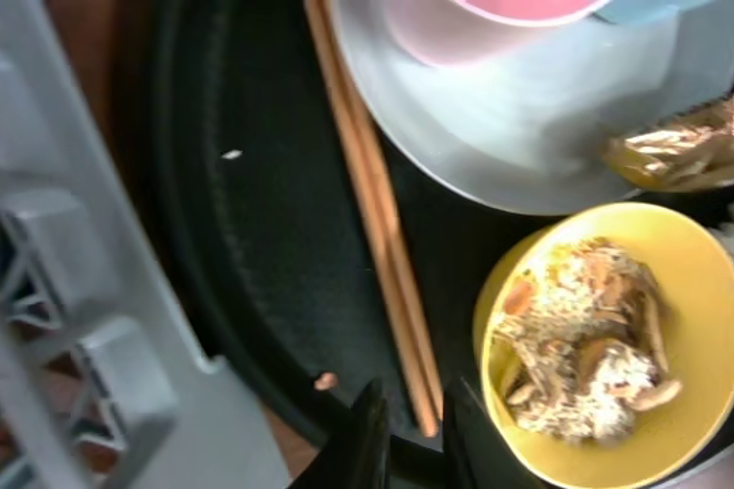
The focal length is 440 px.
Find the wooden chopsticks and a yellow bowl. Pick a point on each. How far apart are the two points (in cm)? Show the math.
Wooden chopsticks: at (371, 204), depth ≈ 19.7 cm
Yellow bowl: at (725, 313), depth ≈ 19.3 cm
Offset in the image plane ≈ 16.4 cm
Depth offset = 19.7 − 19.3 = 0.4 cm
Straight-line distance = √(offset in the image plane² + depth offset²) = √(16.4² + 0.4²) = 16.4 cm
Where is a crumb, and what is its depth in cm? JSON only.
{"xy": [325, 381], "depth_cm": 20.4}
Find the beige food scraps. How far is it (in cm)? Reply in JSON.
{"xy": [582, 355], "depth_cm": 20.8}
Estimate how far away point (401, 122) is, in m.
0.186
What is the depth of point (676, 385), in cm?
19.8
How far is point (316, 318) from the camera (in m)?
0.202
